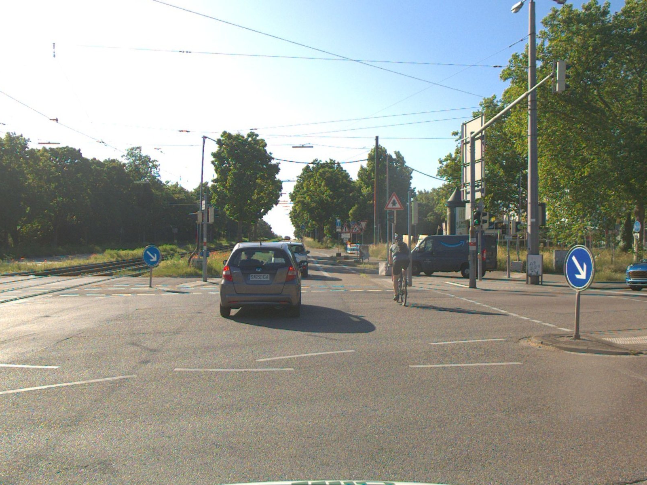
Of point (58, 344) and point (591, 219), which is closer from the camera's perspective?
point (58, 344)

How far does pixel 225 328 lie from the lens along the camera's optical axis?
1130 cm

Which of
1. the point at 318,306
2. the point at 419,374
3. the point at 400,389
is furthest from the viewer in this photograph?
the point at 318,306

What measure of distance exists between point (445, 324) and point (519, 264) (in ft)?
103

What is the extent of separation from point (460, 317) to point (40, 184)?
6385 centimetres

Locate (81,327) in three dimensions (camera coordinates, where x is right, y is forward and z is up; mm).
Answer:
(-4167, 11173, -1393)

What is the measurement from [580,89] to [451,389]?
36.7 metres

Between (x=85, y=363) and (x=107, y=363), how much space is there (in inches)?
10.4

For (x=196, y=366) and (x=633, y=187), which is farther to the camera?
(x=633, y=187)

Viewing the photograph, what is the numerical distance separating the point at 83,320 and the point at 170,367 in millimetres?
5122

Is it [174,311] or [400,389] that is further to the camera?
[174,311]

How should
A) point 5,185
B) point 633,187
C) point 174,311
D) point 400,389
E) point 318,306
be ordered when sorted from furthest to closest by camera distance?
point 5,185 > point 633,187 > point 318,306 > point 174,311 > point 400,389

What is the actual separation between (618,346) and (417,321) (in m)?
3.92

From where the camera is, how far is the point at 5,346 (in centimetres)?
916

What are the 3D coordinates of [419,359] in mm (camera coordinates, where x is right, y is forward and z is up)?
(1213, 8322, -1418)

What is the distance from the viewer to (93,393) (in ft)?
21.2

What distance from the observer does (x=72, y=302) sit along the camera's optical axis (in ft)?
50.5

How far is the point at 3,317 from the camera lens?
12.3 meters

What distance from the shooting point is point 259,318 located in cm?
1284

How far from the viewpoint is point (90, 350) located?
8871mm

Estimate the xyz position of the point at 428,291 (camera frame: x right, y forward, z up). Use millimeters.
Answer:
(3268, 20548, -1467)

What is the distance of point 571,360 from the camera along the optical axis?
27.1ft

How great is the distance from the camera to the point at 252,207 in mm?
57731
